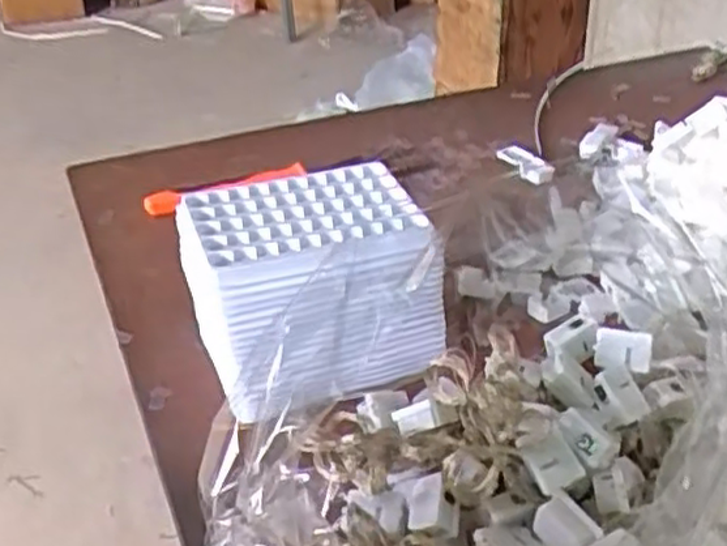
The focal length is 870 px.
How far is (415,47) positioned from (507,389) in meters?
1.64

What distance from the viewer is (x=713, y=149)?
24.41 inches

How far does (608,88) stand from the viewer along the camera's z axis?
0.90 metres

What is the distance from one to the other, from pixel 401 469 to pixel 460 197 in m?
0.38

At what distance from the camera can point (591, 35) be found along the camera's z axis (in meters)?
1.46

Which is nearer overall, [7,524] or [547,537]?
[547,537]

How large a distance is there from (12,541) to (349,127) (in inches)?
36.40

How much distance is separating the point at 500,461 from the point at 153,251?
0.37m

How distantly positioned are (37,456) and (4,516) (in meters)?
0.11

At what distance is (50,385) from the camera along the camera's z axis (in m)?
1.60

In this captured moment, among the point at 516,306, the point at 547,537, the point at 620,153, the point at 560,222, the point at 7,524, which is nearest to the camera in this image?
the point at 547,537

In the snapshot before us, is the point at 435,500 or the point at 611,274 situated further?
the point at 611,274

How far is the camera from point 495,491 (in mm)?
367

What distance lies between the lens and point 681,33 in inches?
51.77

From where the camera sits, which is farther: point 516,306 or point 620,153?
point 620,153

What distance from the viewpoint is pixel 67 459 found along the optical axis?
1459mm

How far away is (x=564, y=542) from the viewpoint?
358 mm

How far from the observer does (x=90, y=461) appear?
145.3 cm

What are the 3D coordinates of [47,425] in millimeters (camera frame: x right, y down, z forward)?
(-541, 261, 1515)

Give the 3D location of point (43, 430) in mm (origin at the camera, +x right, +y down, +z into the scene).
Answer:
(-543, 268, 1504)

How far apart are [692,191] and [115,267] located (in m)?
0.41

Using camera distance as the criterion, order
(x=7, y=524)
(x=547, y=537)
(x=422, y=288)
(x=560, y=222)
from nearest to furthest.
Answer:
(x=547, y=537)
(x=422, y=288)
(x=560, y=222)
(x=7, y=524)

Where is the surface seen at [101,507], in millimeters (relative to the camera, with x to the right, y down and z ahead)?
(-416, 373, 1401)
